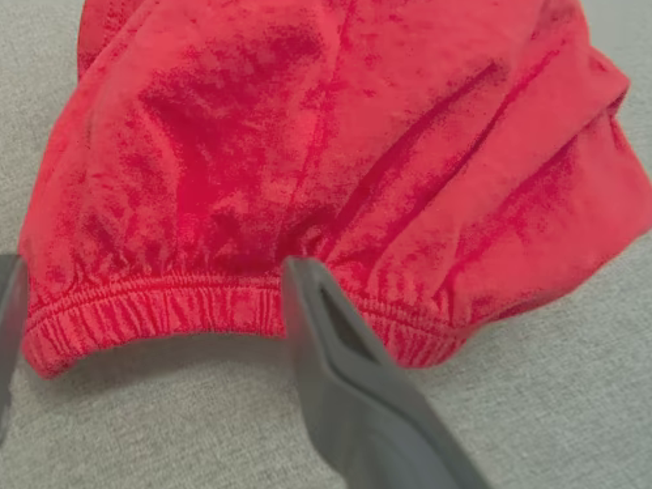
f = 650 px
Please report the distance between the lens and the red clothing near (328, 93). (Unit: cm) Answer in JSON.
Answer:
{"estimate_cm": 18.8}
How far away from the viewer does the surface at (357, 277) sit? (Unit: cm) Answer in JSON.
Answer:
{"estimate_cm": 19.2}
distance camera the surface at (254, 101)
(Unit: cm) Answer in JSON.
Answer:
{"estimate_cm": 18.6}
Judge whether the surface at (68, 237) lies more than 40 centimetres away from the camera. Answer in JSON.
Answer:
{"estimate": false}
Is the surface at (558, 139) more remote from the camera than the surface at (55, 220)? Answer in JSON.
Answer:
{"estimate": true}
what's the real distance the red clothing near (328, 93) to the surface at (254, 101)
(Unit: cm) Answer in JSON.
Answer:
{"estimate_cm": 2.1}
